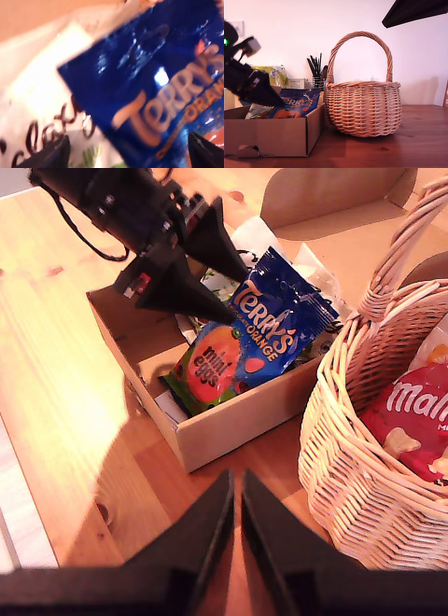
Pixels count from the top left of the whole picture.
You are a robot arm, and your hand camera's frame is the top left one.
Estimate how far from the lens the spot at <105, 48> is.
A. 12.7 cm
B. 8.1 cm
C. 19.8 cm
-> A.
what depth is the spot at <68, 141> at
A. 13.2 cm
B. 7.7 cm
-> A.
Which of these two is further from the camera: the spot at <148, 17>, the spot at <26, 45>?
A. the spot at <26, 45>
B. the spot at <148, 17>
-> A.
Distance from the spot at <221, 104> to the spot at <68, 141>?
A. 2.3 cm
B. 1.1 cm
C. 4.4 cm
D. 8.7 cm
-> D.
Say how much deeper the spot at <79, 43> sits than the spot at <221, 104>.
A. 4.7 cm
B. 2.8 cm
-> B.
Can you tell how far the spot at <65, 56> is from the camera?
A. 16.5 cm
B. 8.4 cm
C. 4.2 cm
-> A.
